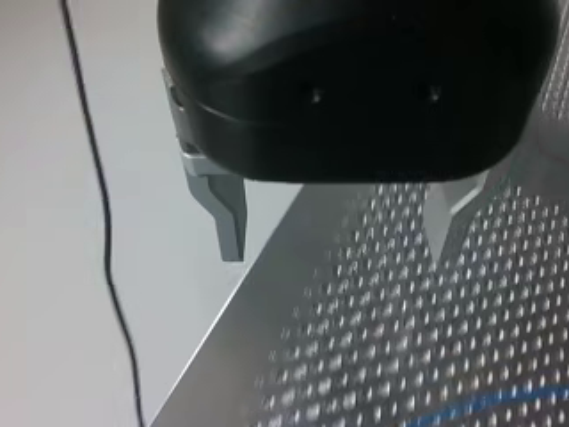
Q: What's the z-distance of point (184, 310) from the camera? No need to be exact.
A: 16 in
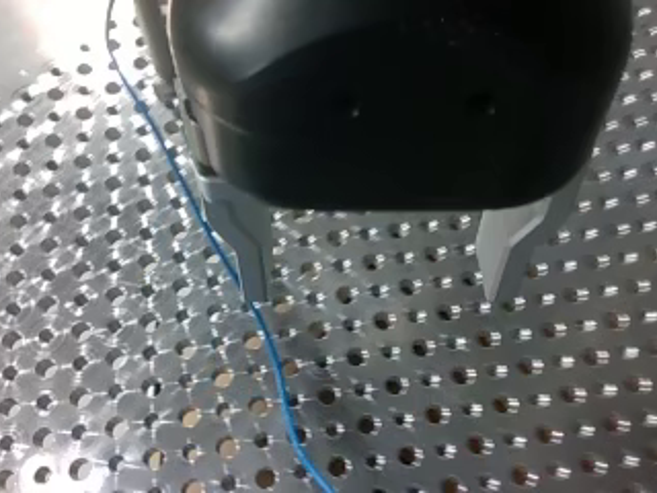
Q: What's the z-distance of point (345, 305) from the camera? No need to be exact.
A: 11 in
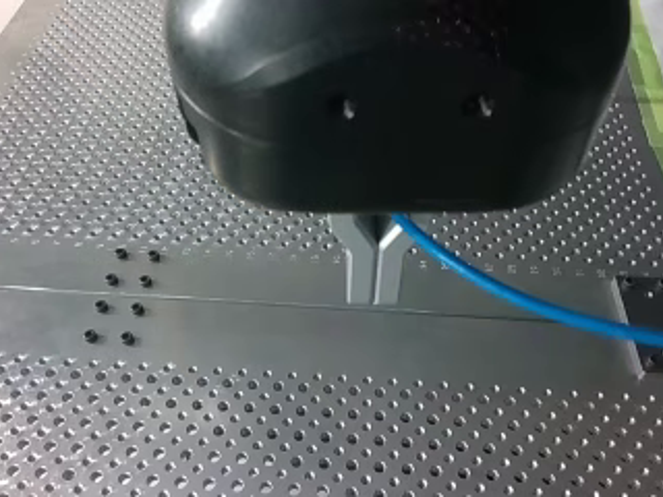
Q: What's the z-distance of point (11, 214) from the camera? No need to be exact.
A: 24 in
